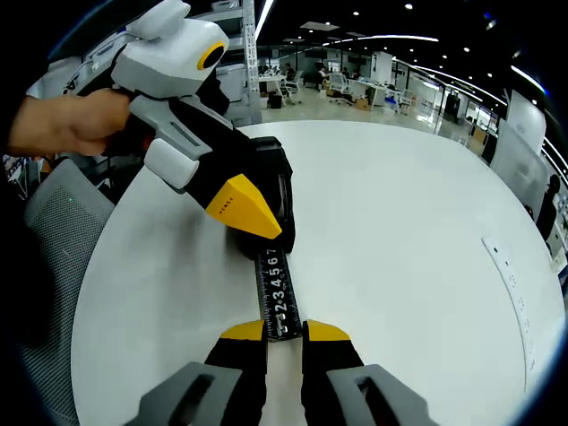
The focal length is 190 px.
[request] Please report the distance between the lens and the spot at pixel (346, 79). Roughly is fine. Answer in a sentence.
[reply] The estimated depth of the spot at pixel (346, 79) from the camera is 386 cm.
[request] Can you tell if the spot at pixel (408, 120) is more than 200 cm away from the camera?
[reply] yes
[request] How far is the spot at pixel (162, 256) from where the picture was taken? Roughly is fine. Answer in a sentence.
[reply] Looking through the camera, the spot at pixel (162, 256) is about 17 cm away.
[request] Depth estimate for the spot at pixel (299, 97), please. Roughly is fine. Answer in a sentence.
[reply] The spot at pixel (299, 97) lies at roughly 413 cm from the camera.
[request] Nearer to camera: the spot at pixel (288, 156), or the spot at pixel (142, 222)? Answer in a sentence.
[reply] The spot at pixel (288, 156) and the spot at pixel (142, 222) differ in depth, and the closer of them is the spot at pixel (142, 222).
